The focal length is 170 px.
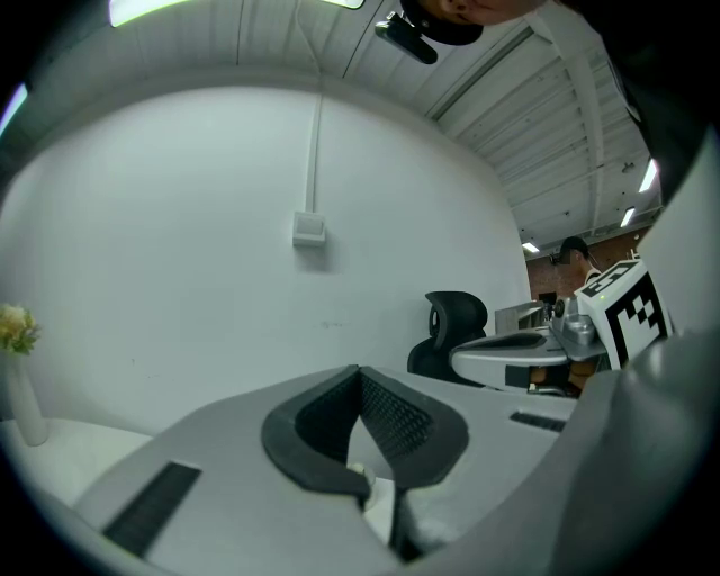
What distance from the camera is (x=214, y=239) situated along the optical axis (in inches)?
14.18

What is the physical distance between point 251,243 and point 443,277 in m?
0.717

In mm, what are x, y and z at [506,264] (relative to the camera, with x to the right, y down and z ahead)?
(1082, -151, 1029)

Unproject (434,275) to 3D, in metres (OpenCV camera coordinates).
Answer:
(0.305, -0.042, 0.669)

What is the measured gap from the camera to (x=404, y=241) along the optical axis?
62.8 centimetres

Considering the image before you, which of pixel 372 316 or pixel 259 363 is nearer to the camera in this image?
pixel 259 363

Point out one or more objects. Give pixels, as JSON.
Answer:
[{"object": "bottle", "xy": [357, 471]}]

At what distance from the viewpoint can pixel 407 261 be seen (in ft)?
2.028

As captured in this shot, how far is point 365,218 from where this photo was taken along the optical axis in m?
0.568

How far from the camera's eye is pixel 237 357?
355 millimetres

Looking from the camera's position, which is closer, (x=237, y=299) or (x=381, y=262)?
(x=237, y=299)

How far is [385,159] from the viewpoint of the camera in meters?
0.670

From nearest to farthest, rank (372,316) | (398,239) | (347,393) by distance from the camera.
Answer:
(347,393)
(372,316)
(398,239)

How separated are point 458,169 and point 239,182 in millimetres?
1324

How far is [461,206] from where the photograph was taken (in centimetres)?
87.5

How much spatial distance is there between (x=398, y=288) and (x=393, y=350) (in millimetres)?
212

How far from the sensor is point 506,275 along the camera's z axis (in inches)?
39.52

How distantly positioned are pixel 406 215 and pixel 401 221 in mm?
49
